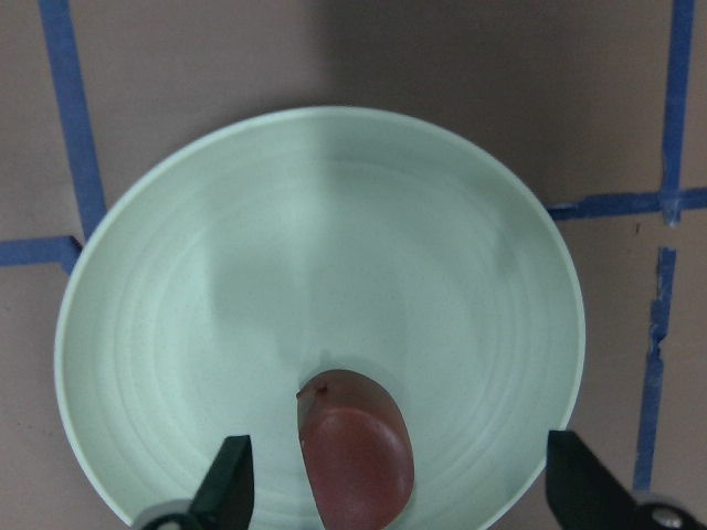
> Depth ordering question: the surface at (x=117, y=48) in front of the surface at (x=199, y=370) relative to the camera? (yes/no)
Yes
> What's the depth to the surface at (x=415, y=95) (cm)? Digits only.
19.8
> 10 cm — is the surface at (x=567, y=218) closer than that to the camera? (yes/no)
No
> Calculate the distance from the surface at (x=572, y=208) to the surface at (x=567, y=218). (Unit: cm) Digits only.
0.5
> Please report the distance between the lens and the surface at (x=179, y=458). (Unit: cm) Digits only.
21.2
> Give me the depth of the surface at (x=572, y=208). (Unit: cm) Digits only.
21.9
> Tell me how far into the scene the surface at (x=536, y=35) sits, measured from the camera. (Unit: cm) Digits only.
19.9
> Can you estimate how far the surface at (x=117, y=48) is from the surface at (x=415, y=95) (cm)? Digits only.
10.9
